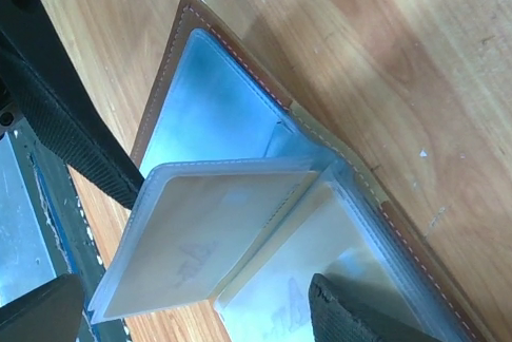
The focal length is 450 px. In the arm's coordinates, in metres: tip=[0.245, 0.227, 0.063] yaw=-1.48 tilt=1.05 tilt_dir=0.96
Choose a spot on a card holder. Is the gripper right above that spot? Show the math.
Card holder: at (217, 103)
Going straight down, the gripper lands at: (262, 262)
Offset right in the picture ≈ -0.020 m
Offset up in the picture ≈ 0.056 m
Picture right, in the arm's axes = (cos(yaw), sin(yaw)) = (cos(-1.48), sin(-1.48)) = (0.091, -0.996)
Picture up, in the arm's axes = (-sin(yaw), cos(yaw)) = (0.996, 0.091)
Move = offset right × picture right + offset up × picture up = -0.020 × (0.091, -0.996) + 0.056 × (0.996, 0.091) = (0.054, 0.025) m
New position = tip + move = (0.245, 0.227) + (0.054, 0.025) = (0.299, 0.252) m
Distance to move = √(0.054² + 0.025²) = 0.060 m
Lined up (within 0.02 m)? 0.060 ≥ 0.02, so no
